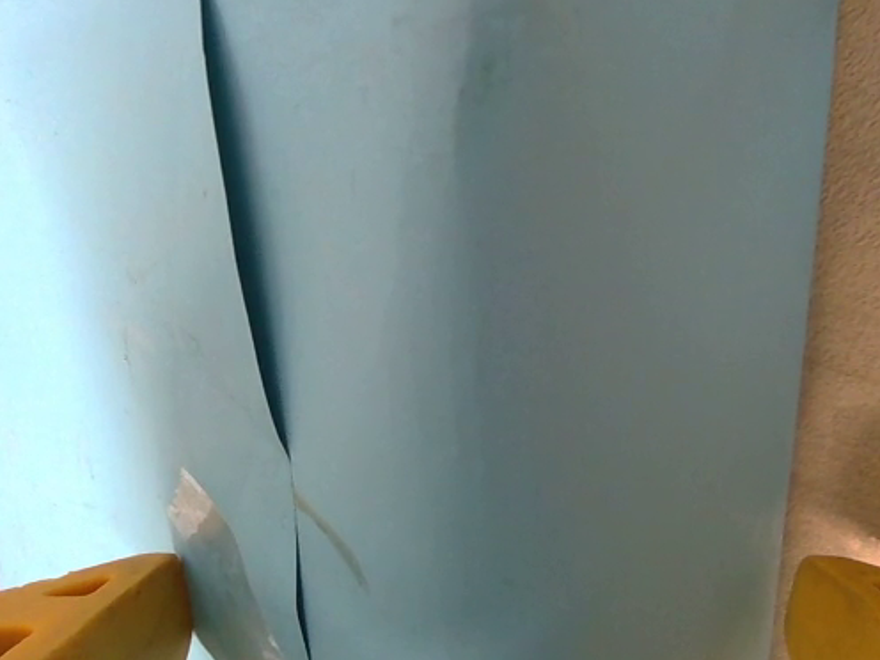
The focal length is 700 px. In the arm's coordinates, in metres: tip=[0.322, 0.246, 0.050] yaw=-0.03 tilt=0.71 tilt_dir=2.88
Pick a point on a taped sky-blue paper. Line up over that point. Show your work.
Taped sky-blue paper: pixel (82, 286)
Spot straight below the gripper: (490, 588)
Error right in the picture ≈ -0.052 m
Error up in the picture ≈ 0.038 m
Picture right, in the arm's axes = (cos(yaw), sin(yaw)) = (cos(-0.03), sin(-0.03)) = (1.000, -0.030)
Picture up, in the arm's axes = (-sin(yaw), cos(yaw)) = (0.030, 1.000)
Move = error right × picture right + error up × picture up = -0.052 × (1.000, -0.030) + 0.038 × (0.030, 1.000) = (-0.051, 0.040) m
Goal = tip + move = (0.322, 0.246) + (-0.051, 0.040) = (0.271, 0.286) m
Distance to move = √((-0.051)² + 0.040²) = 0.065 m
Lined up already (within 0.02 m)? 0.065 ≥ 0.02, so no
